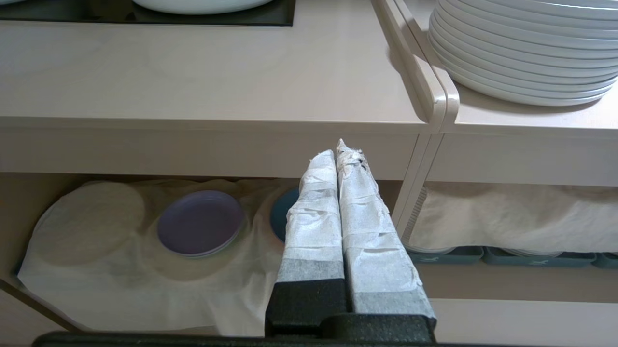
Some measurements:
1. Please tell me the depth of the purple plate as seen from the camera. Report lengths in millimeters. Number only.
740
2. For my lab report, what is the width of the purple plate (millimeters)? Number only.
185
